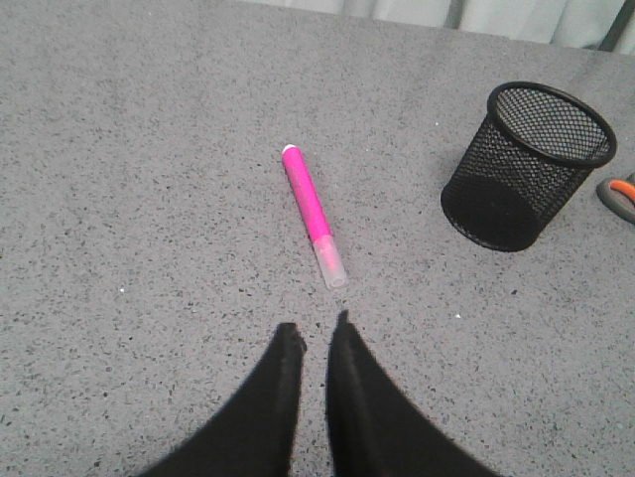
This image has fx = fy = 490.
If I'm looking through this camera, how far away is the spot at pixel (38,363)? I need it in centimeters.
26.1 centimeters
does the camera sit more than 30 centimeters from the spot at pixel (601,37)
Yes
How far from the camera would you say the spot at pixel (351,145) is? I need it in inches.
17.0 inches
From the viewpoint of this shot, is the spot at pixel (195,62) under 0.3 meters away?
No
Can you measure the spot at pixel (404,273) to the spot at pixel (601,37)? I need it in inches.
22.6 inches
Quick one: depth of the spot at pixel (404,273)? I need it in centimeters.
34.8 centimeters
